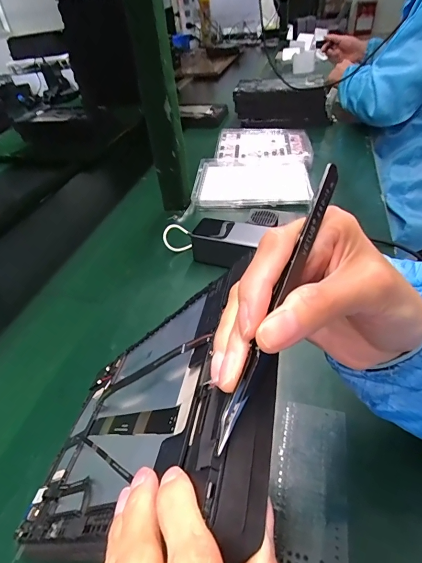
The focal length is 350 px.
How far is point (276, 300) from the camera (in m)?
0.131
